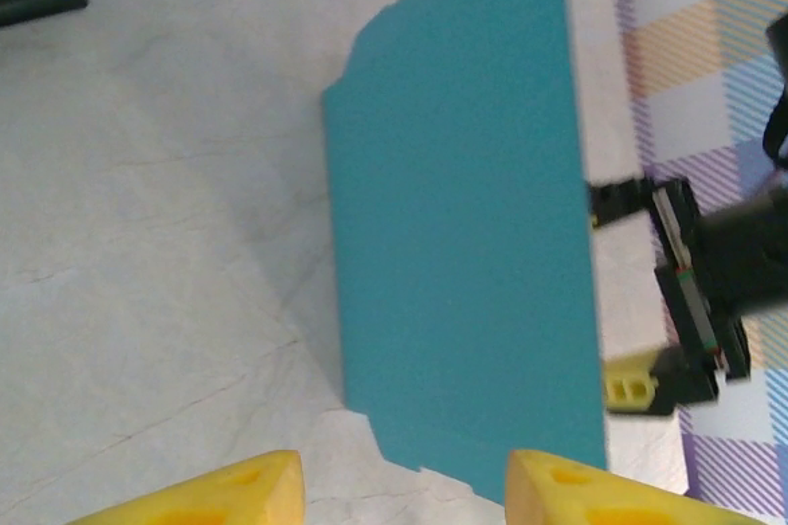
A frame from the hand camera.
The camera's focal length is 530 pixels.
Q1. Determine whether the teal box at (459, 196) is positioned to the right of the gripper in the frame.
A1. Yes

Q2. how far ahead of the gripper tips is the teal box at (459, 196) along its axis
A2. Roughly 14.0 cm

